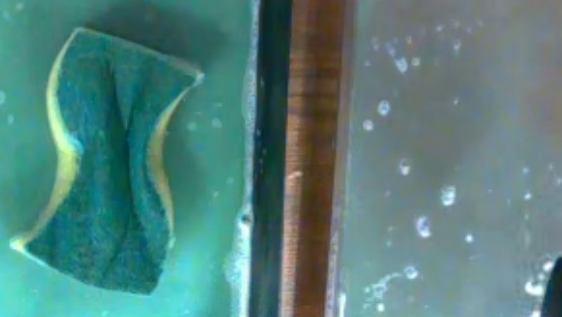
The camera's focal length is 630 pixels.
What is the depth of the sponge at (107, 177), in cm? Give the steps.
Actual size ≈ 11.7 cm
Edge pixels: (84, 282), (138, 45)
Size in the image = √((138 - 84)² + (282 - 45)²) = 243 px
Distance from the camera = focal length · actual size / size in the image = 630 · 11.7 / 243 = 30.3 cm
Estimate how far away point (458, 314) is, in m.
0.367
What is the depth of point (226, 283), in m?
0.332
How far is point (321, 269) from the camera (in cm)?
34.9
